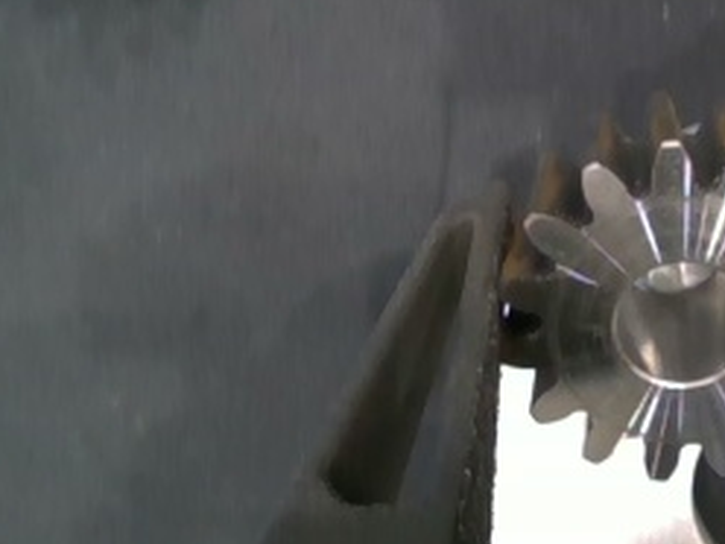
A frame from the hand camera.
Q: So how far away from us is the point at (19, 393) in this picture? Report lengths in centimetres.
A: 20.9 centimetres.
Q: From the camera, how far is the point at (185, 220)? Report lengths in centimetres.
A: 18.7 centimetres.
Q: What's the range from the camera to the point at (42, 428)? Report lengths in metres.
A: 0.210 metres.
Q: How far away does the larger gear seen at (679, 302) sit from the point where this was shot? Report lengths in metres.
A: 0.102 metres.
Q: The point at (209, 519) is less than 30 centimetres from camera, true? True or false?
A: True.
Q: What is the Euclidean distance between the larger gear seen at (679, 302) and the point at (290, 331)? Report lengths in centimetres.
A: 9.7 centimetres.
